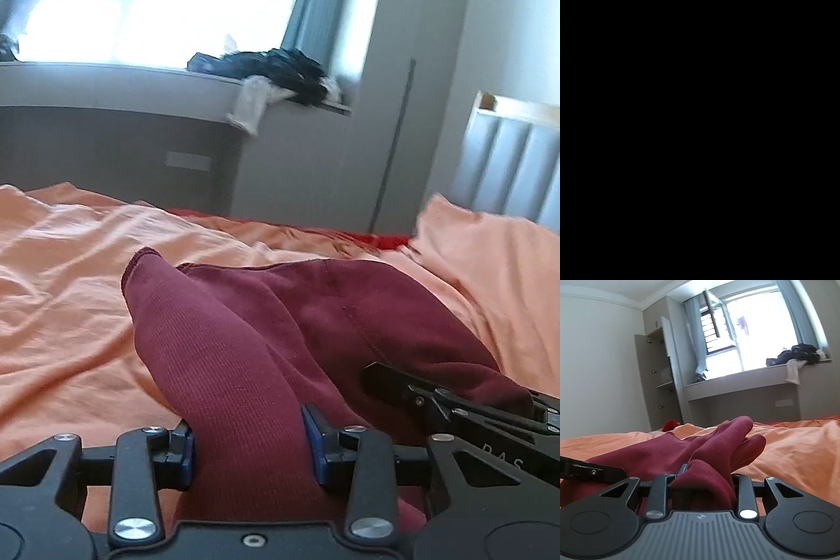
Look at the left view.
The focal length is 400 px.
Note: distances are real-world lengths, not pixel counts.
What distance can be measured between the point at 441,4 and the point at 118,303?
219.3cm

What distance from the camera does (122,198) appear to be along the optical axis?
2092 millimetres

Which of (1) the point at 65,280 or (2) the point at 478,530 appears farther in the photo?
(1) the point at 65,280

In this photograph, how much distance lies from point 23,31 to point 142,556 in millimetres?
2182

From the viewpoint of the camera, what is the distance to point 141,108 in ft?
4.973

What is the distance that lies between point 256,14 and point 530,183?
1.890m

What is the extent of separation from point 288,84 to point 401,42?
66.0 centimetres

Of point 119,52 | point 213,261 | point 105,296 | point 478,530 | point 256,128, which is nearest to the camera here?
point 478,530

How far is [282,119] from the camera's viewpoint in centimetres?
168.6

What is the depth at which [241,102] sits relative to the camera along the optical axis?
1.571 metres

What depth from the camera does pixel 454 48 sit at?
1.757 metres

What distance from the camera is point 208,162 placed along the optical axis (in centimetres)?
217.2

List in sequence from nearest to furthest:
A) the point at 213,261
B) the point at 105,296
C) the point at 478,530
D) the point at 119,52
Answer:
the point at 478,530, the point at 105,296, the point at 213,261, the point at 119,52

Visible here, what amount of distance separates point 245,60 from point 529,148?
3.988ft

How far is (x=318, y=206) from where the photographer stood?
6.287ft

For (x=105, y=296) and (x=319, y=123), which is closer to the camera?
(x=105, y=296)

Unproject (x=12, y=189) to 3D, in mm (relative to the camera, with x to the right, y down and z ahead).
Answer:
(-458, -168, 579)

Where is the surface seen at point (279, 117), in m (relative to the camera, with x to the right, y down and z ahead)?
(0.001, -0.717, 1.676)

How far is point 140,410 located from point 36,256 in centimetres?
31.5

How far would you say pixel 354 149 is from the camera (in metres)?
1.844

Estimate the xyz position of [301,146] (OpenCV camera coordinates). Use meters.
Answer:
(0.101, -0.608, 1.767)

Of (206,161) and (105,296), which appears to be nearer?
(105,296)

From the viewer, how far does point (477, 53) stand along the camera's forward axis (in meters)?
1.647
